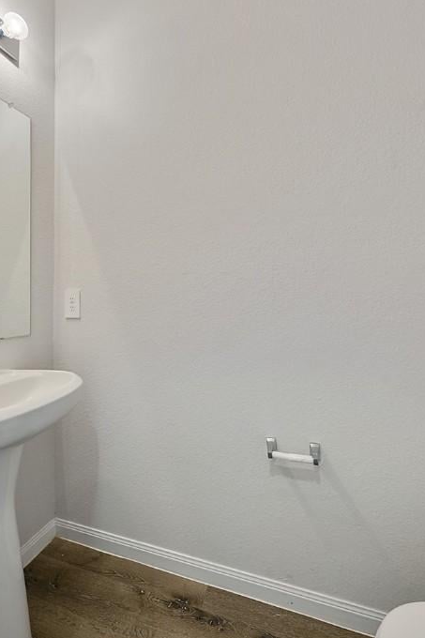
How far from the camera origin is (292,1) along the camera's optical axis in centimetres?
108

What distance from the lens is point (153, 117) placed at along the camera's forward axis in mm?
1256

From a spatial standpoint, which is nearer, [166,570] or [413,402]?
[413,402]

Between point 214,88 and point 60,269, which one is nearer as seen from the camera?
point 214,88

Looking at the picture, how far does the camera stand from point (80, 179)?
54.4 inches

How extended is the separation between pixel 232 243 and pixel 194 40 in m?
0.77

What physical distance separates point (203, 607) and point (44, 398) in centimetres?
98

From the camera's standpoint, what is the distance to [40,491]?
143cm

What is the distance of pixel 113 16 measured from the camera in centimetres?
130

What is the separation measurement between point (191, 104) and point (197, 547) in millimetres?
1697

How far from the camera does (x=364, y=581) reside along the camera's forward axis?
1108 mm

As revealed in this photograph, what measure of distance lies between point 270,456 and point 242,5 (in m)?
1.57

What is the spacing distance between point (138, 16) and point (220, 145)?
0.65m

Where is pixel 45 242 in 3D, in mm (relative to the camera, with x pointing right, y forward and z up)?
(-721, 1394, 330)

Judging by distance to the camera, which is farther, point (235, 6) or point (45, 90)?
point (45, 90)

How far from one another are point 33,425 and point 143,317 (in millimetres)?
588

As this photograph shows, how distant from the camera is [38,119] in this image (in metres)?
1.33

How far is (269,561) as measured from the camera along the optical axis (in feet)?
3.97

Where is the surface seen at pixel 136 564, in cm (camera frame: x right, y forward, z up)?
(-32, 138, -102)

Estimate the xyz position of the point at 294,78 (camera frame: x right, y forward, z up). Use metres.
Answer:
(0.27, 1.09, 0.80)

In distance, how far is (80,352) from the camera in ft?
4.67
